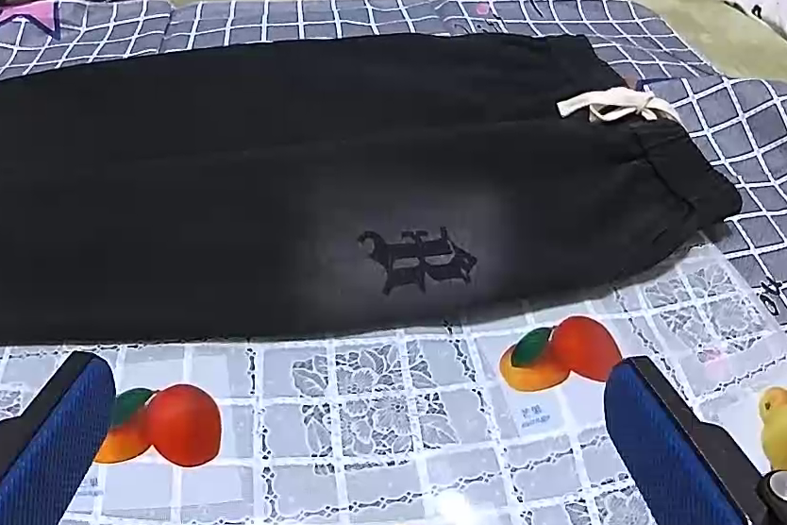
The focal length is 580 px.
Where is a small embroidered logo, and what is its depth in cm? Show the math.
Location: (421, 259)
Edge pixels: (375, 263), (476, 259)
Apparent size = √((476 - 375)² + (263 - 259)²) = 101 px
Actual size ≈ 6.5 cm
Distance from the camera = focal length · actual size / apparent size = 580 · 6.5 / 101 = 37.3 cm
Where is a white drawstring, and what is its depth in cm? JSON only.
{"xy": [619, 107], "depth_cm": 48.7}
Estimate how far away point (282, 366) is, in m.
0.326
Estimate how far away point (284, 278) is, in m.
0.357
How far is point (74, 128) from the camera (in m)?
0.465
